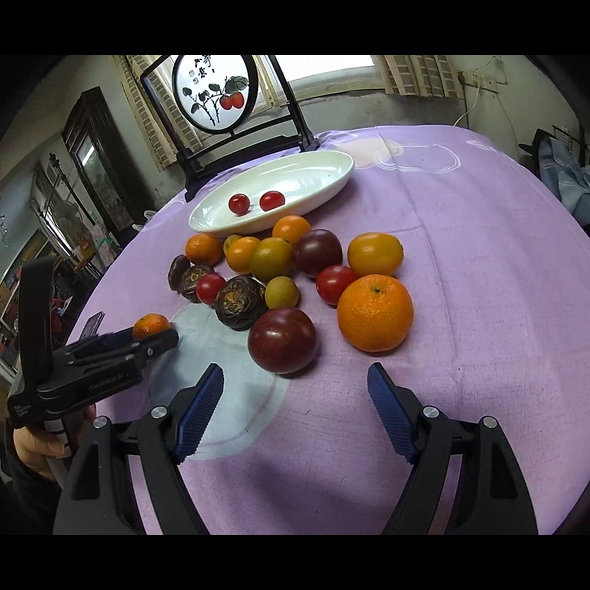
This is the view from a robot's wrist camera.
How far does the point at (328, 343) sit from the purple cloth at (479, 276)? 12.7 centimeters
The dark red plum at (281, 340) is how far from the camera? 11.9 centimeters
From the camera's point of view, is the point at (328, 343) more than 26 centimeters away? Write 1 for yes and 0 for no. 0
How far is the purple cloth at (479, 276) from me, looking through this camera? 12.9 centimeters
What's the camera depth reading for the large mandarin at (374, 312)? 11.1 centimeters
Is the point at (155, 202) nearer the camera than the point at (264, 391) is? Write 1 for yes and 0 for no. 0
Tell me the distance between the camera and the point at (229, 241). 22.3 centimeters
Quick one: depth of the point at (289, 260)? 17.9 centimeters
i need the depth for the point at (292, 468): 10.2 centimeters
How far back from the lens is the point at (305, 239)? 16.8 centimeters
